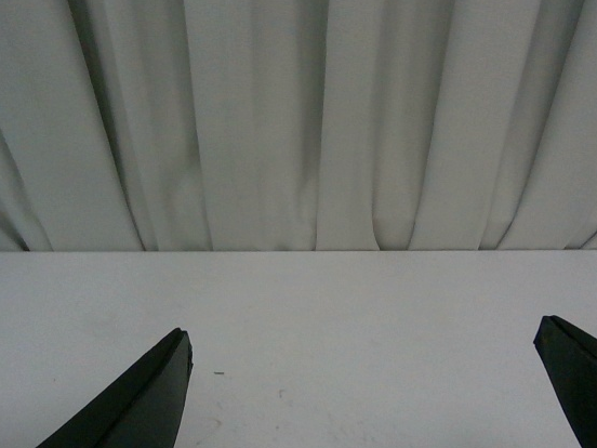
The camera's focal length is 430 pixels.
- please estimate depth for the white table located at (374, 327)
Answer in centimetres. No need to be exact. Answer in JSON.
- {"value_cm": 46}
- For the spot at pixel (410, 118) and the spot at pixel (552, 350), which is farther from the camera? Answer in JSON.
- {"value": "spot at pixel (410, 118)"}
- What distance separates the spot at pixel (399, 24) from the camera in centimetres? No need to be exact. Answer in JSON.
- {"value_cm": 44}
